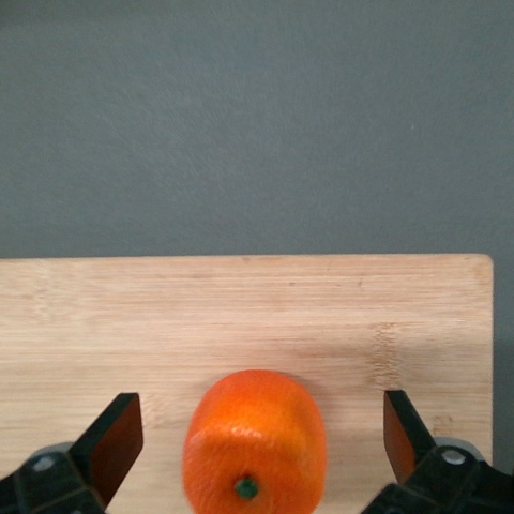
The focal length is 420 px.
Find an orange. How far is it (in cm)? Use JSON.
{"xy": [255, 455], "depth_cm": 16.3}
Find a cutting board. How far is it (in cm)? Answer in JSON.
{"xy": [49, 336], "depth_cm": 22.3}
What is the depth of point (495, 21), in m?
0.22
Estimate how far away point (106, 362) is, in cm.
22.3
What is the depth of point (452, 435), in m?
0.22
